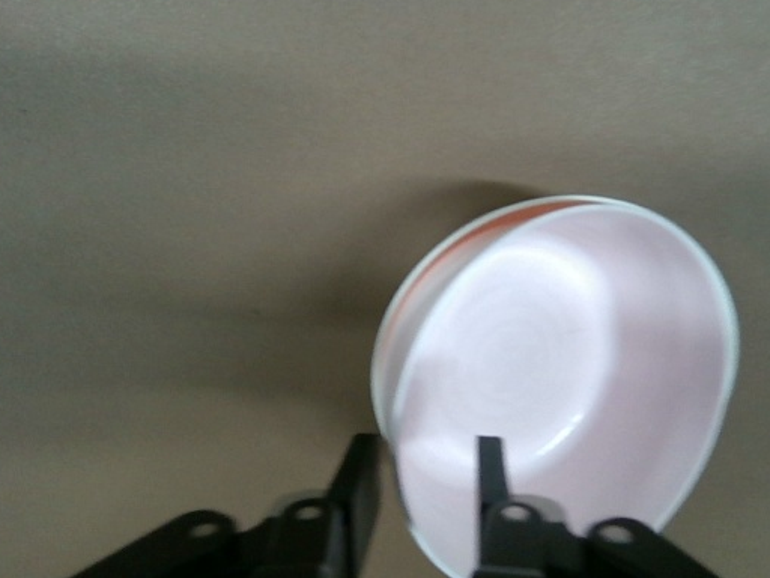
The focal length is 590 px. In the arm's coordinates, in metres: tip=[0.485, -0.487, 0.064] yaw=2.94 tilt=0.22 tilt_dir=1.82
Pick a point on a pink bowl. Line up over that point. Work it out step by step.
Pink bowl: at (579, 358)
Going straight down, the gripper lands at: (422, 431)
Error right in the picture ≈ 0.055 m
Error up in the picture ≈ 0.018 m
Picture right, in the arm's axes = (cos(yaw), sin(yaw)) = (cos(2.94), sin(2.94)) = (-0.980, 0.200)
Picture up, in the arm's axes = (-sin(yaw), cos(yaw)) = (-0.200, -0.980)
Move = error right * picture right + error up * picture up = 0.055 * (-0.980, 0.200) + 0.018 * (-0.200, -0.980) = (-0.057, -0.007) m
Goal = tip + move = (0.485, -0.487) + (-0.057, -0.007) = (0.428, -0.494) m
Distance to move = sqrt((-0.057)^2 + (-0.007)^2) = 0.057 m
Lined up before moving (within 0.02 m)? 0.057 >= 0.02, so no
